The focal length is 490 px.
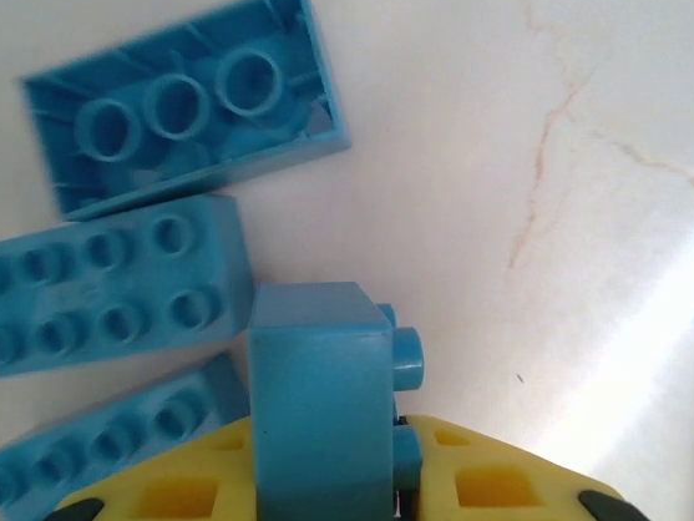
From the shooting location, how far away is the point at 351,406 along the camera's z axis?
0.218 feet

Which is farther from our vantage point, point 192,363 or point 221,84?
point 192,363

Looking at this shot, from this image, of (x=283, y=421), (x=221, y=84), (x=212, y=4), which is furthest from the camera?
(x=212, y=4)

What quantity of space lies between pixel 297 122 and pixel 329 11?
0.099 feet

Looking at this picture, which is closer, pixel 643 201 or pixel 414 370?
pixel 414 370

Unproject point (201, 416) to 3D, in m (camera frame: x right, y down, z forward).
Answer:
(-0.032, 0.035, 0.107)

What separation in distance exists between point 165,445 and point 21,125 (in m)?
0.092

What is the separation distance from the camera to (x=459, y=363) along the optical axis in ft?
0.385

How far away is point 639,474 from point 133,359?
0.416 ft

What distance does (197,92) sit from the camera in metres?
0.098

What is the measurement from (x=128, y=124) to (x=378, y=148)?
0.182 feet

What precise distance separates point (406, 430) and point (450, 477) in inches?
0.45

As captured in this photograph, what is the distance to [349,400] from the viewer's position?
66 mm

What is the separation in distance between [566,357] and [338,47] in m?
0.089

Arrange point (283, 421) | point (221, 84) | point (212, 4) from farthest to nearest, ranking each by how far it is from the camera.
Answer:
point (212, 4) → point (221, 84) → point (283, 421)

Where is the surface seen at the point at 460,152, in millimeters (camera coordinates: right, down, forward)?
(26, -25, 113)

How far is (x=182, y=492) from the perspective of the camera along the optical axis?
0.233 feet

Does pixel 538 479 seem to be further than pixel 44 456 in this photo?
No

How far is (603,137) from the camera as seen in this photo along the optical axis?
0.110m

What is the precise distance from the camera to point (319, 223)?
0.119 meters

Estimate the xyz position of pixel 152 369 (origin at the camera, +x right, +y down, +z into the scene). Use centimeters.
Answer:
(-5.1, 2.9, 12.7)

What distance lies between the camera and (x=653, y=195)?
109mm

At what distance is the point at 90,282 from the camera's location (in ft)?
0.348
